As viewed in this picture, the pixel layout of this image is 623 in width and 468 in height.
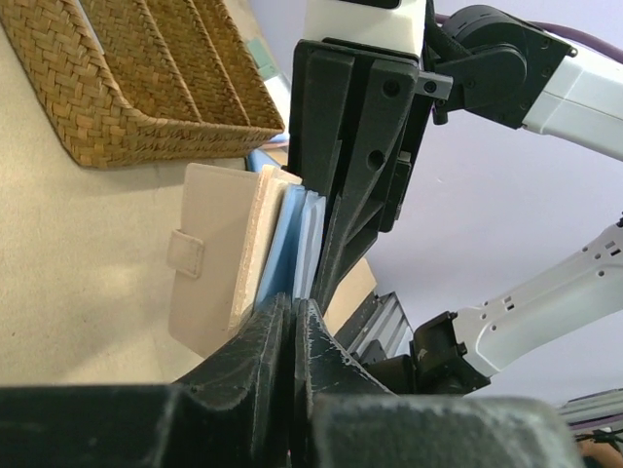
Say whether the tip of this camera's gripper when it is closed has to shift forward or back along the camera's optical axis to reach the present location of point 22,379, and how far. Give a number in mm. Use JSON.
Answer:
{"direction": "forward", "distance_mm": 64}

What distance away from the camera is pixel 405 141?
0.235 metres

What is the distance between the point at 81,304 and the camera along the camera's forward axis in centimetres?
25.6

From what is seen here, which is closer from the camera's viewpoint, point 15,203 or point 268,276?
point 268,276

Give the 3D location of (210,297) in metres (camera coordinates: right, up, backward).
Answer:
(-0.037, -0.023, -0.155)

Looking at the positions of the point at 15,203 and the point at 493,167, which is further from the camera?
the point at 493,167

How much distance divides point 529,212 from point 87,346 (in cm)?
67.8

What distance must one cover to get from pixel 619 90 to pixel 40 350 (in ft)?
1.264

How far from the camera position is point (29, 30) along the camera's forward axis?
277 millimetres

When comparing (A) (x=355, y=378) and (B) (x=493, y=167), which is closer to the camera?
(A) (x=355, y=378)

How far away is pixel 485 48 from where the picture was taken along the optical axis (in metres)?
0.255

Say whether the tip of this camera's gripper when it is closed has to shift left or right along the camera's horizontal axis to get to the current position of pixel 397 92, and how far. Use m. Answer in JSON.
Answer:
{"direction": "right", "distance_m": 0.046}

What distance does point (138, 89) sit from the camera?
13.93 inches

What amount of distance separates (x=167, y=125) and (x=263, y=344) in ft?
0.807

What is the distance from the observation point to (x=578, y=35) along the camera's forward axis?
28.9 centimetres

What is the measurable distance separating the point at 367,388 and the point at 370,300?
650 millimetres

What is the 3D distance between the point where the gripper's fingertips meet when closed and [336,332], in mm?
410

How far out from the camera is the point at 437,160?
73.4 centimetres

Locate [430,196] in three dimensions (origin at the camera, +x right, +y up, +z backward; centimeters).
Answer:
(21.3, 6.7, -75.1)

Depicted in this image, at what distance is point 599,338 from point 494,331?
396mm

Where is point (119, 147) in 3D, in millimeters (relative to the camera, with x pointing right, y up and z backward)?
(-134, 60, -291)

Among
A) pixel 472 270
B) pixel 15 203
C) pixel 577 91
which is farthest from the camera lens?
pixel 472 270

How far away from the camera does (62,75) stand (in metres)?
0.272

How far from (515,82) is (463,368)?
31.0 centimetres

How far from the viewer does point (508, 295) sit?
0.442m

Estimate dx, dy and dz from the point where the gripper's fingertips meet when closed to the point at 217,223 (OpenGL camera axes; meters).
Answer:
(-0.027, 0.029, -0.002)

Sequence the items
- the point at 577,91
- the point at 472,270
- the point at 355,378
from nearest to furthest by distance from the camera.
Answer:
the point at 355,378 < the point at 577,91 < the point at 472,270
